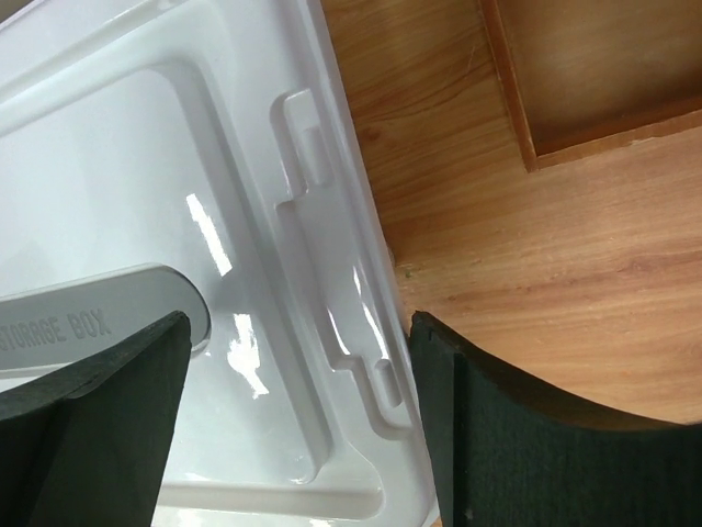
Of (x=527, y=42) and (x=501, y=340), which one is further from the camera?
(x=501, y=340)

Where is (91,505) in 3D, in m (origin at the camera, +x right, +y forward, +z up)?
(-0.047, 0.082, -0.044)

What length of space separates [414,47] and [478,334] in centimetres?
17.2

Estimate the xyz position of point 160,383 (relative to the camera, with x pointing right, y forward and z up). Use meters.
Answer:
(-0.049, 0.117, -0.031)

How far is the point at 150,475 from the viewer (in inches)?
4.40

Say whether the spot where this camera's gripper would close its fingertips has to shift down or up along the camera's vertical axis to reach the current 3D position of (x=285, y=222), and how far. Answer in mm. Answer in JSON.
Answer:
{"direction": "up", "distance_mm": 31}

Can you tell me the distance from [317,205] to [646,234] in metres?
0.199

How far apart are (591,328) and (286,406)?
19.7cm

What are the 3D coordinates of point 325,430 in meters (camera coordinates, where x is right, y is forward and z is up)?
(-0.009, 0.161, -0.057)

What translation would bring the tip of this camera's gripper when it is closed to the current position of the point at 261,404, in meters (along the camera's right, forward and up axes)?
(-0.015, 0.014, -0.030)

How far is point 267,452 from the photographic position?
17.0cm

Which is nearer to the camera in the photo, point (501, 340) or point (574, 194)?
point (574, 194)

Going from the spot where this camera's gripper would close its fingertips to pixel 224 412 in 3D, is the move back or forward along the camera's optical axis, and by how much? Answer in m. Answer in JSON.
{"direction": "forward", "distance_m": 0.021}

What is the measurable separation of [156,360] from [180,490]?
10.7 cm

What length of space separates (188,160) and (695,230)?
0.800ft

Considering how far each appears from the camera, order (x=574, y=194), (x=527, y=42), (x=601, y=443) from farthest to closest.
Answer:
1. (x=574, y=194)
2. (x=527, y=42)
3. (x=601, y=443)

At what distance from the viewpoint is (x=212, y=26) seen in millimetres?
127

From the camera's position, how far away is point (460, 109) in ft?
0.852

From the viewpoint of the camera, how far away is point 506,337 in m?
0.294

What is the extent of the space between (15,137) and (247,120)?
3.96 inches

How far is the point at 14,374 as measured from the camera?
204 millimetres

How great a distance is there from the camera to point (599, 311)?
0.272 m

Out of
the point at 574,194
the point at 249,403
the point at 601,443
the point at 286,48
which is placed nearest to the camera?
the point at 601,443

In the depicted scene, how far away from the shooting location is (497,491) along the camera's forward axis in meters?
0.080

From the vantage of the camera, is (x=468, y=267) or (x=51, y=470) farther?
(x=468, y=267)

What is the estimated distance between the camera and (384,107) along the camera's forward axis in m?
0.272

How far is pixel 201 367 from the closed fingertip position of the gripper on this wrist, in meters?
0.046
